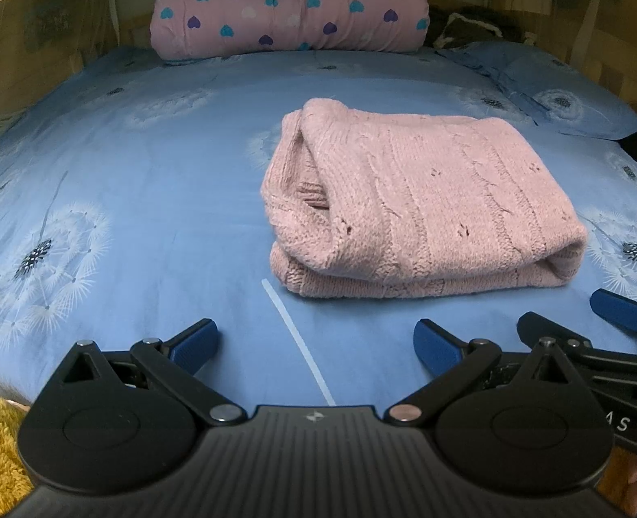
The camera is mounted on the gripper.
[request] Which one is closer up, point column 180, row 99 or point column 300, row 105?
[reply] point column 300, row 105
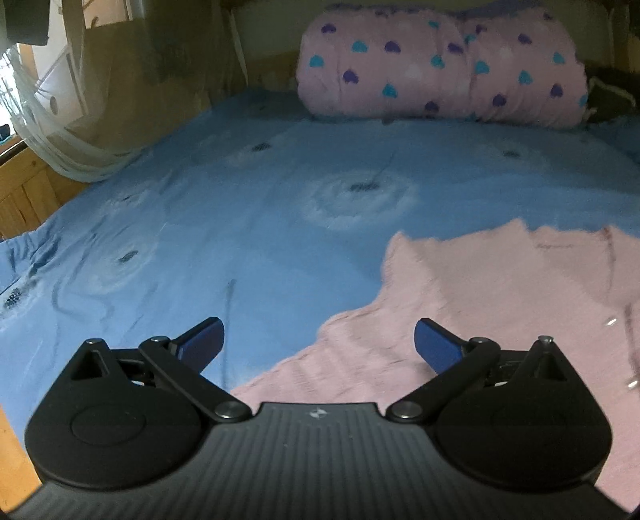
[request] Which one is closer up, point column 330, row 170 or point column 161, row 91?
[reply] point column 330, row 170
